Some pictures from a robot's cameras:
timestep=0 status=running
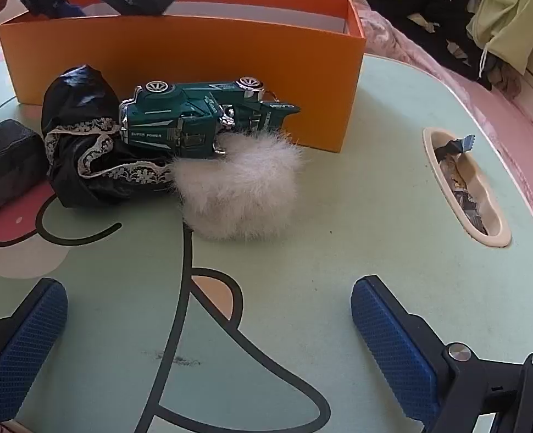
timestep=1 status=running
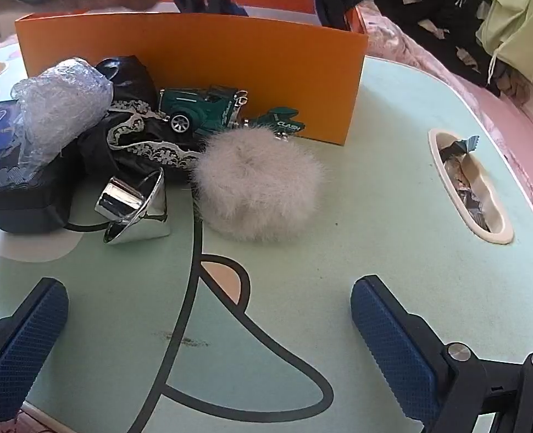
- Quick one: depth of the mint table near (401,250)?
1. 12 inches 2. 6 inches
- 2. 6 inches
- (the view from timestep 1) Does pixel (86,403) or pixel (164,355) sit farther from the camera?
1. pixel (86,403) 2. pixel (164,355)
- 2. pixel (164,355)
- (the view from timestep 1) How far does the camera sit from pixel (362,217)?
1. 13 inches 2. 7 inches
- 2. 7 inches
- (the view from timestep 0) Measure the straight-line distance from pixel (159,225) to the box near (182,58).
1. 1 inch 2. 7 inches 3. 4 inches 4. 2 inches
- 3. 4 inches
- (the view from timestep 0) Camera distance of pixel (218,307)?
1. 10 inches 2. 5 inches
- 2. 5 inches
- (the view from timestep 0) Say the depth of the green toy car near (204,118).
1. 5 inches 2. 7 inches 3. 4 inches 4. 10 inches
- 1. 5 inches
